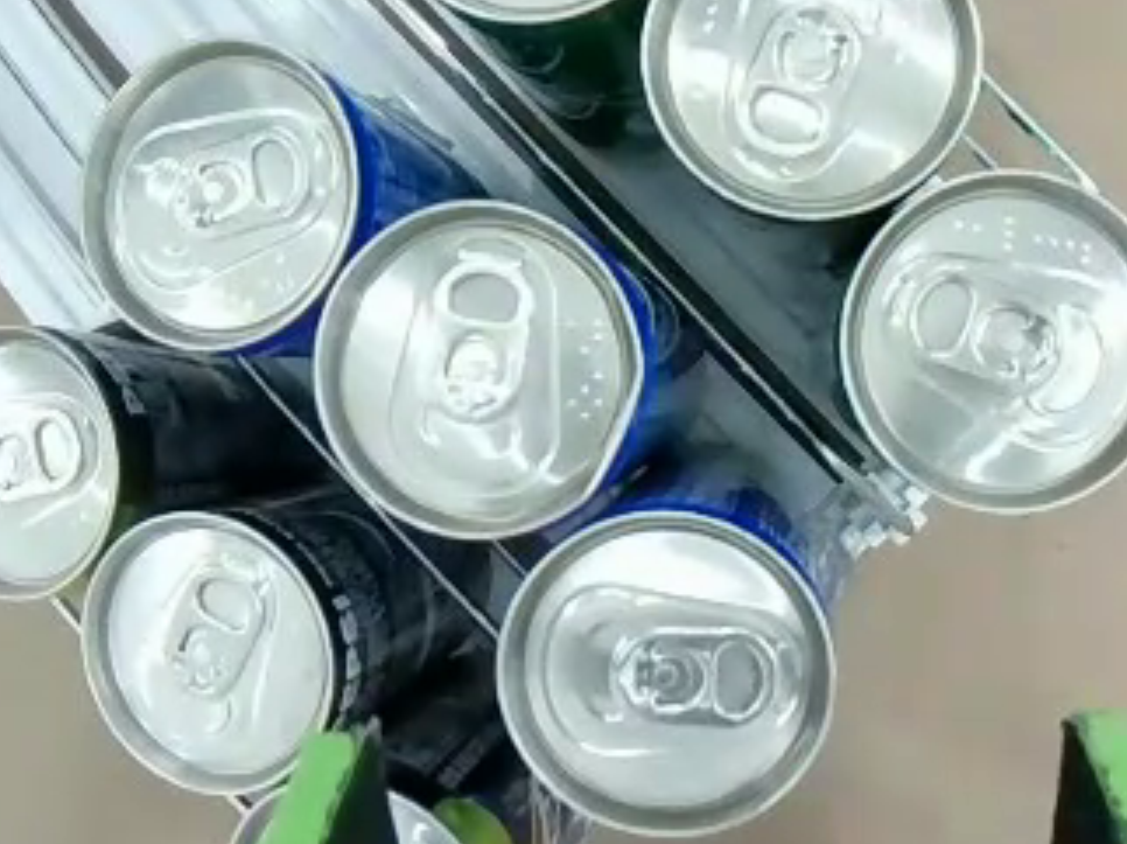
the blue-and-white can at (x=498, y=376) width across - 53 millimeters.
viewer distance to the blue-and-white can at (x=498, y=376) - 190 millimeters.
